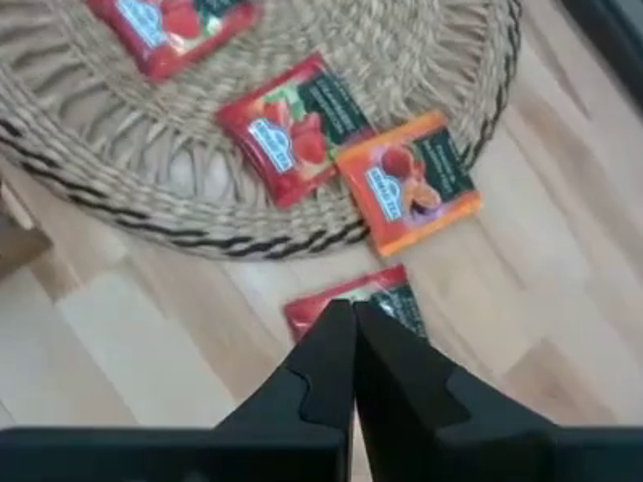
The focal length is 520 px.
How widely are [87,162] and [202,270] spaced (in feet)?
0.273

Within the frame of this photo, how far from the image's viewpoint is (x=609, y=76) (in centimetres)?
39.2

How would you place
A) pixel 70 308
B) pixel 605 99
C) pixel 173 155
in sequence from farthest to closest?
pixel 605 99 > pixel 173 155 > pixel 70 308

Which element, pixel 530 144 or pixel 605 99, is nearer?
pixel 530 144

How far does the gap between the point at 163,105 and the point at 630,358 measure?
1.089 ft

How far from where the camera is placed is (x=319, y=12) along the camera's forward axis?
0.326m

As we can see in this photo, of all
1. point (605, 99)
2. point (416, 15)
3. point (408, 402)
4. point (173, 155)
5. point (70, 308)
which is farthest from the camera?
point (605, 99)

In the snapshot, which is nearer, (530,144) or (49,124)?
(49,124)

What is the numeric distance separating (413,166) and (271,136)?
0.288 feet

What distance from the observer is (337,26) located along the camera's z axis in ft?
1.074

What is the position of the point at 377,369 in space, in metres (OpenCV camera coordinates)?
(0.009, 0.020, 0.082)

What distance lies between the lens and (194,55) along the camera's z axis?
29.3cm

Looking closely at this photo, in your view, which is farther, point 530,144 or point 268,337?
point 530,144

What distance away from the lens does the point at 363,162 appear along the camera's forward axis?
308 millimetres

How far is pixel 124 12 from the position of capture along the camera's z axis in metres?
0.283

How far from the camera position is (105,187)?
27.2 centimetres

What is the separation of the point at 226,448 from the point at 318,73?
300 millimetres

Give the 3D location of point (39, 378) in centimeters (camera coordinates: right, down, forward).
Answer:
(-13.7, 6.7, 25.0)

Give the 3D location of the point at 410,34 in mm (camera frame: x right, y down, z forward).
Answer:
(58, -135, 342)

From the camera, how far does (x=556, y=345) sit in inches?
13.15

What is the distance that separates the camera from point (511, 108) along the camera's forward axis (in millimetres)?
360

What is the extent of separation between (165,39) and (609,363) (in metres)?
0.337

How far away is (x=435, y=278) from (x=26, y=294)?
225mm
